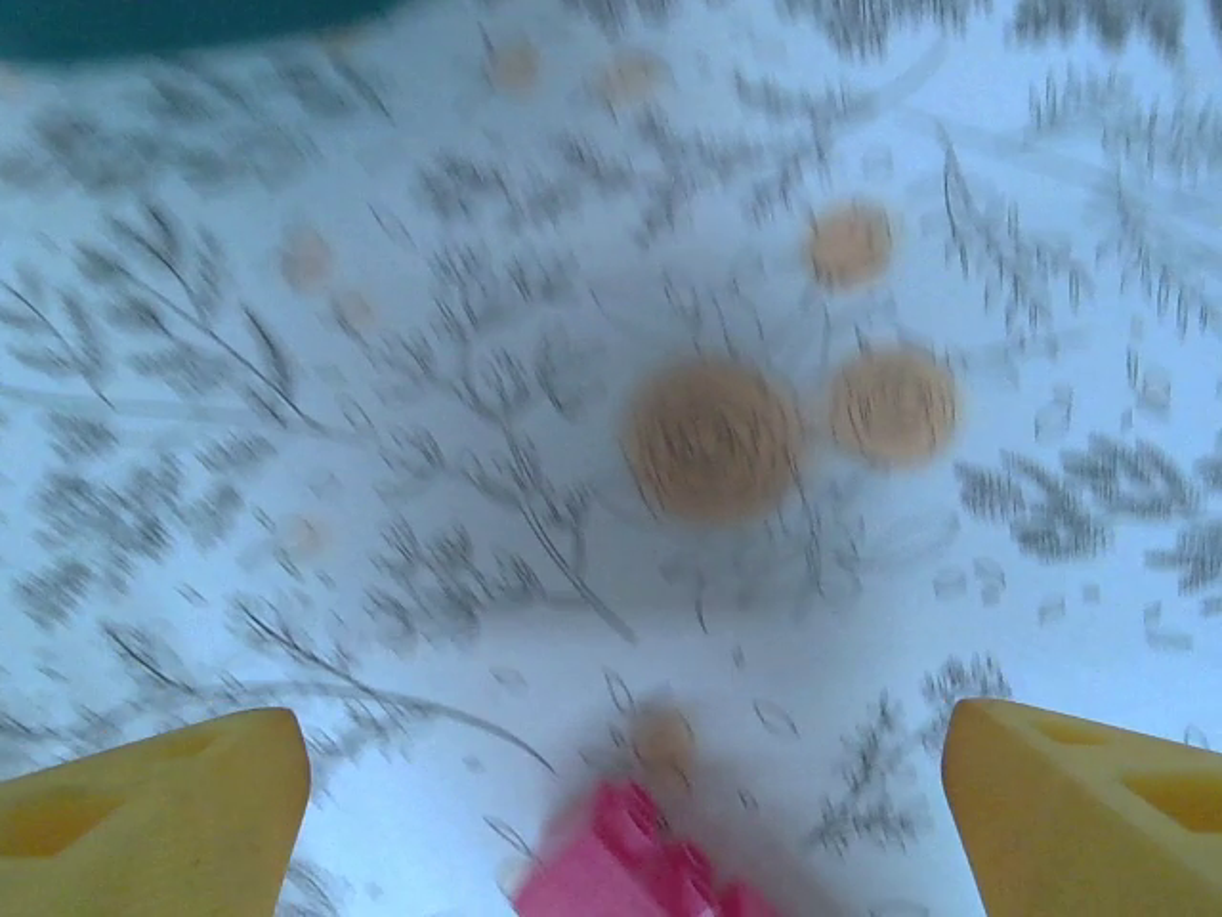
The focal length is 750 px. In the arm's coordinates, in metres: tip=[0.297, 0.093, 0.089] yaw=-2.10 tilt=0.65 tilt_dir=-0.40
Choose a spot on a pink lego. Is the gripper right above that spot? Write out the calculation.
Pink lego: pixel (608, 864)
Where the gripper would land: (653, 687)
Error right in the picture ≈ -0.011 m
Error up in the picture ≈ -0.035 m
Picture right, in the arm's axes = (cos(yaw), sin(yaw)) = (cos(-2.10), sin(-2.10)) = (-0.505, -0.863)
Picture up, in the arm's axes = (-sin(yaw), cos(yaw)) = (0.863, -0.505)
Move = error right × picture right + error up × picture up = -0.011 × (-0.505, -0.863) + (-0.035) × (0.863, -0.505) = (-0.025, 0.027) m
Target = tip + move = (0.297, 0.093) + (-0.025, 0.027) = (0.272, 0.120) m
Length of the move = √((-0.025)² + 0.027²) = 0.037 m
Lined up (within 0.02 m)? 0.037 ≥ 0.02, so no
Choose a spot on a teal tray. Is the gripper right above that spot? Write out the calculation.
Teal tray: pixel (79, 33)
Where the gripper would land: (653, 687)
Error right in the picture ≈ -0.128 m
Error up in the picture ≈ 0.149 m
Picture right, in the arm's axes = (cos(yaw), sin(yaw)) = (cos(-2.10), sin(-2.10)) = (-0.505, -0.863)
Picture up, in the arm's axes = (-sin(yaw), cos(yaw)) = (0.863, -0.505)
Move = error right × picture right + error up × picture up = -0.128 × (-0.505, -0.863) + 0.149 × (0.863, -0.505) = (0.193, 0.035) m
Target = tip + move = (0.297, 0.093) + (0.193, 0.035) = (0.490, 0.128) m
Length of the move = √(0.193² + 0.035²) = 0.196 m
Lined up (within 0.02 m)? 0.196 ≥ 0.02, so no
